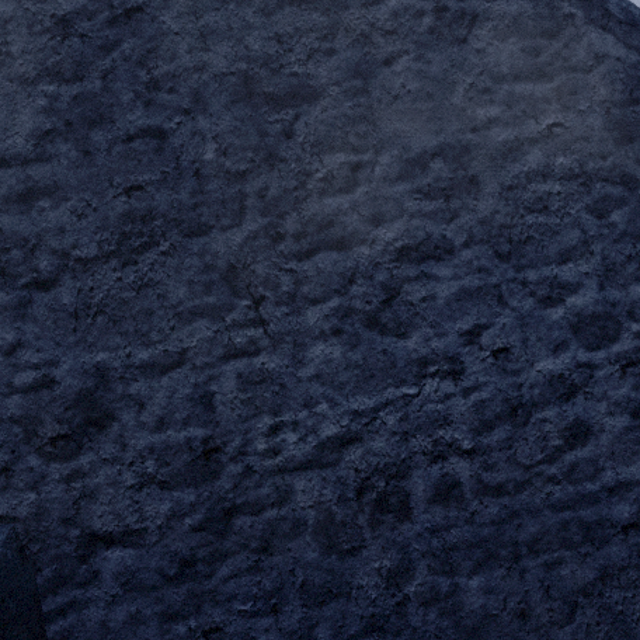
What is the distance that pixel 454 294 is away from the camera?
199cm

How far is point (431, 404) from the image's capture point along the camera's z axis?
6.51 ft

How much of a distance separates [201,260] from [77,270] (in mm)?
504

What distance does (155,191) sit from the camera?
1890 mm

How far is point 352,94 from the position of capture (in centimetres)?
196

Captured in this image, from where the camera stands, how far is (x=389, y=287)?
1.97 metres

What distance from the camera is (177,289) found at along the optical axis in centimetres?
190

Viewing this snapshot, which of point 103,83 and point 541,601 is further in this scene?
point 541,601

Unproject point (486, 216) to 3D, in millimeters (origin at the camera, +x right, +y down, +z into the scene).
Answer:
(749, -468, 2006)

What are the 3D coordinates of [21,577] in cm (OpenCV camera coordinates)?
(-115, 99, 177)

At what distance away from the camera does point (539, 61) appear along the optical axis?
203cm

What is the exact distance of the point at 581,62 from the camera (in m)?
2.05

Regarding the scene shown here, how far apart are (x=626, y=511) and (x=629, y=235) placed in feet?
4.16

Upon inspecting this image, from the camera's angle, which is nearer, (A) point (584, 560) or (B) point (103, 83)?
(B) point (103, 83)

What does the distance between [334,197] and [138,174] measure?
2.75ft

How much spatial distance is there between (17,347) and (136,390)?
51cm

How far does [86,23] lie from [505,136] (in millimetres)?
1889

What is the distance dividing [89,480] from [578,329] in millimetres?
2219

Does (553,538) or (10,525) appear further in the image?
(553,538)

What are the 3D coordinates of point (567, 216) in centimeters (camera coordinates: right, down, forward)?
(114, -48, 204)

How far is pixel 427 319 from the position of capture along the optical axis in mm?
1982
